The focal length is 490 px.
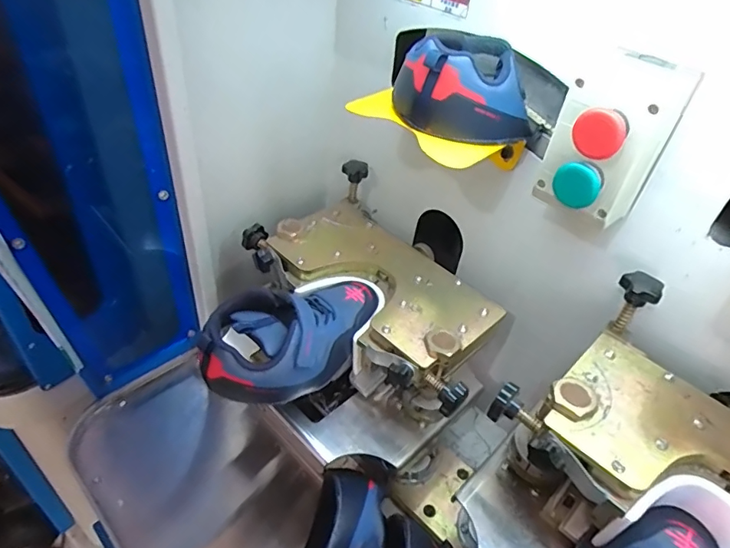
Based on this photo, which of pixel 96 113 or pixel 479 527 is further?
pixel 96 113

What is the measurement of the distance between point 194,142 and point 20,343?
0.37 meters

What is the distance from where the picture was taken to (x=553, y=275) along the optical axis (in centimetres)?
56.4

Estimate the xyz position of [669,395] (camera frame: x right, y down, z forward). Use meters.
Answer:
(0.266, 0.107, 0.431)

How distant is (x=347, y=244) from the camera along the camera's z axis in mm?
619

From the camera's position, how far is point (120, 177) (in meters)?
0.67

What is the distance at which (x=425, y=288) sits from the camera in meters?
0.58

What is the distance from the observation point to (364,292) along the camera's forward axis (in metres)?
0.58

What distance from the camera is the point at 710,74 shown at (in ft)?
1.24

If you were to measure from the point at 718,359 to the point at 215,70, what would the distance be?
575 millimetres

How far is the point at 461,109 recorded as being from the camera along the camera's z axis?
436 mm

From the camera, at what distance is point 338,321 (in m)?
0.53

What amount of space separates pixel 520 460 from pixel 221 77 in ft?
1.61

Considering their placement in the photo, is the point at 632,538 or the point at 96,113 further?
the point at 96,113

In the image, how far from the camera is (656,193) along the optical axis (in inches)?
17.47

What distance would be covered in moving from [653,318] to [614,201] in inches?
6.44

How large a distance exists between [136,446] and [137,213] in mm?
364

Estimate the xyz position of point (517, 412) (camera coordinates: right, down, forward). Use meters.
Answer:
(0.131, 0.119, 0.422)

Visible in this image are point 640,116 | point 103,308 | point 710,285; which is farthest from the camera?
point 103,308

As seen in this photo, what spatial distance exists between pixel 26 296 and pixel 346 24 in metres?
0.49

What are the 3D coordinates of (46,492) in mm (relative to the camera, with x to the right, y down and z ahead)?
(-654, 448, 1010)

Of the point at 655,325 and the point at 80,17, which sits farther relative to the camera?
the point at 80,17

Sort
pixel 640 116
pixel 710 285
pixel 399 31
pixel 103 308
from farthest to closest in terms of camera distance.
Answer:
pixel 103 308
pixel 399 31
pixel 710 285
pixel 640 116
